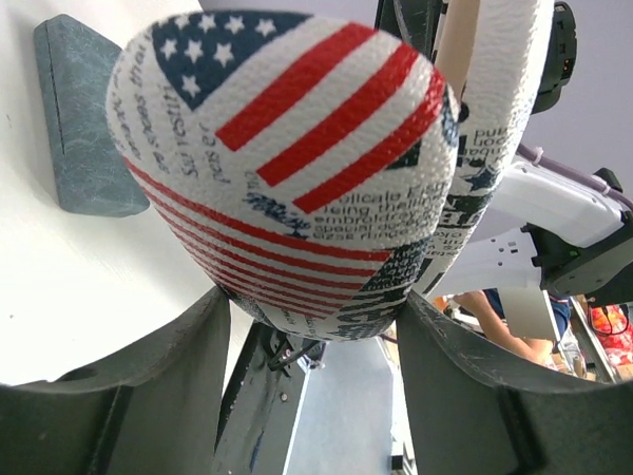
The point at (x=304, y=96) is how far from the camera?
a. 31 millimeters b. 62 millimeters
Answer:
b
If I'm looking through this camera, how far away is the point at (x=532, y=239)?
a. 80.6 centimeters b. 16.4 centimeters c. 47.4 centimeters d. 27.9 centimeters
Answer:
c
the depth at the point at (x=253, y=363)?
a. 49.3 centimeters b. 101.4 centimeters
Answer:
a
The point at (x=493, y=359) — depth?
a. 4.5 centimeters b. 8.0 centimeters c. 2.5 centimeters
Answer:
b
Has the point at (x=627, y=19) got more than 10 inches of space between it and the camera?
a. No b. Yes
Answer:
b
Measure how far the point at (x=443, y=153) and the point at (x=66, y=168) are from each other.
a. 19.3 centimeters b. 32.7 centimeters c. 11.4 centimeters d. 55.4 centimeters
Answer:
b
